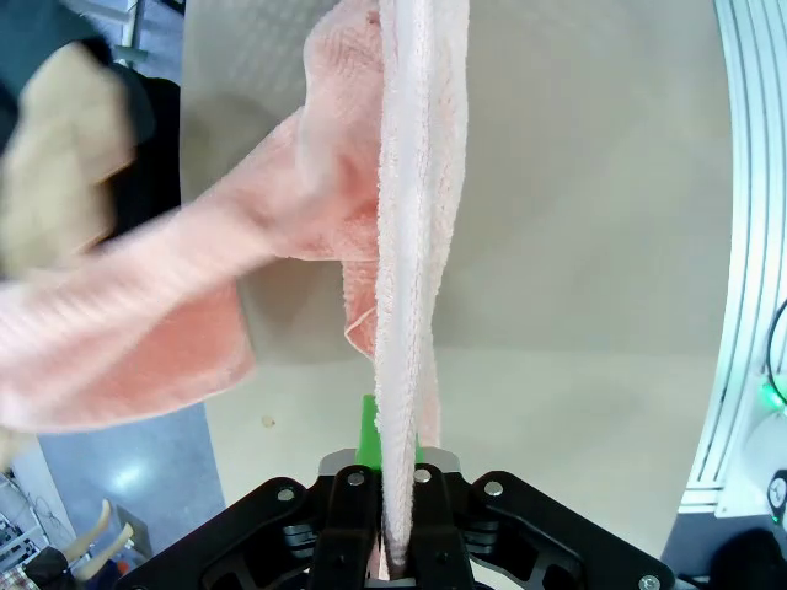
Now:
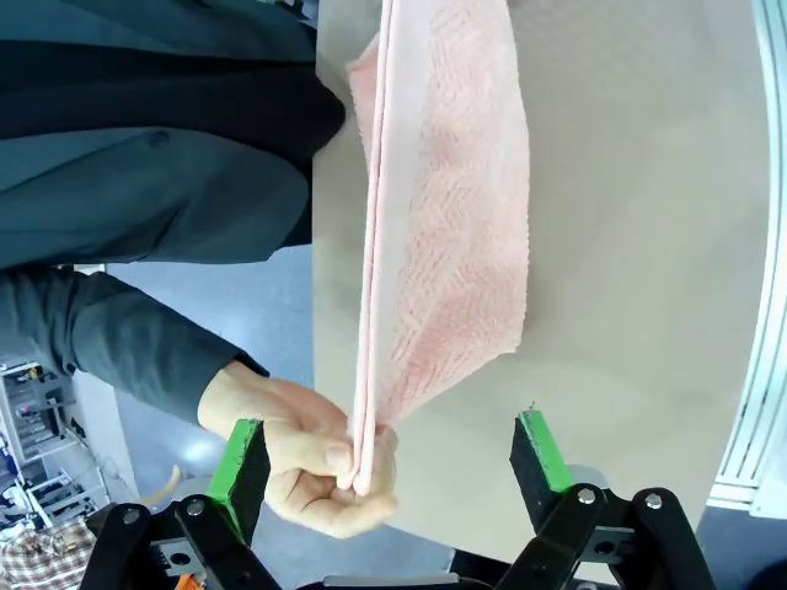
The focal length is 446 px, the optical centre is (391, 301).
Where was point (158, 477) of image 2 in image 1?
[89, 512]
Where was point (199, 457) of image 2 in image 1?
[125, 487]
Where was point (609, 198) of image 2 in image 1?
[539, 191]
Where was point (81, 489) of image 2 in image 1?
[20, 531]
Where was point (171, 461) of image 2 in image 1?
[99, 495]
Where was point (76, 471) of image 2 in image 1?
[12, 512]
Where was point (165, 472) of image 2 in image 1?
[95, 507]
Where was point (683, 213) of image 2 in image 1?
[632, 204]
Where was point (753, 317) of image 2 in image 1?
[719, 320]
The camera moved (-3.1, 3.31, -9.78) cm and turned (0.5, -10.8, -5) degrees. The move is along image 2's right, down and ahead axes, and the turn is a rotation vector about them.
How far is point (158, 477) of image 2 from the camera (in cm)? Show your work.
In image 1: (89, 512)
Lens distortion: too large to triangulate
Depth by eye ~ 287.7 cm
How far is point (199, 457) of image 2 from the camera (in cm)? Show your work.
In image 1: (125, 487)
Lens distortion: too large to triangulate
Depth by eye ~ 248.4 cm
